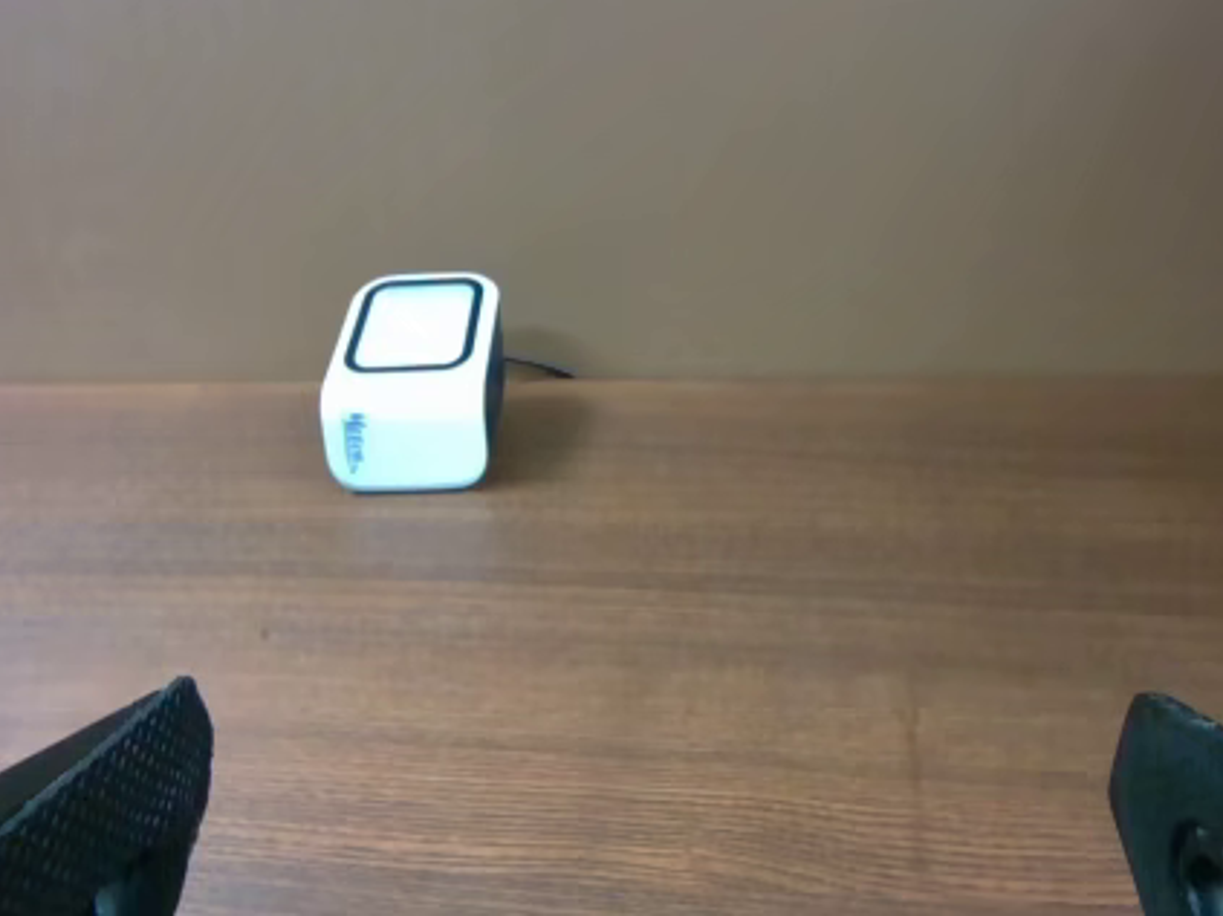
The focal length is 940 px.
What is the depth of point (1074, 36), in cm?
53.5
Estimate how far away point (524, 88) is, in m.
0.574
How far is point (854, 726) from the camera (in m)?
0.351
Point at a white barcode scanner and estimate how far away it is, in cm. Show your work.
Location: (412, 400)
Endpoints: (325, 382), (501, 382)
Size in the image = 501 - 325 = 176 px
Actual size ≈ 9.6 cm
Depth = focal length × actual size / size in the image = 940 × 9.6 / 176 = 51.3 cm
